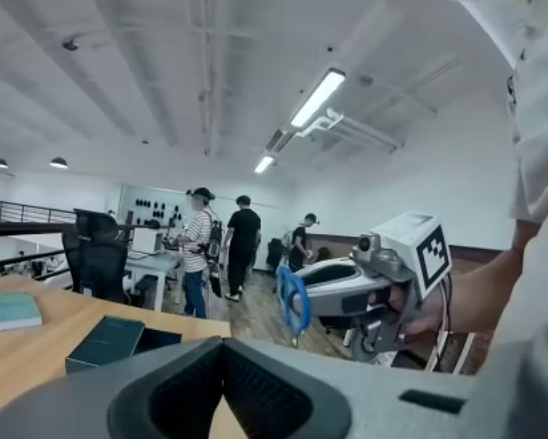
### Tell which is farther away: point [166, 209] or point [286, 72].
point [166, 209]

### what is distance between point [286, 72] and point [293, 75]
0.10 metres

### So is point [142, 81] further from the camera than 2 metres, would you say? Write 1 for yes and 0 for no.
1

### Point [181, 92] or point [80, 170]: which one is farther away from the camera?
point [80, 170]

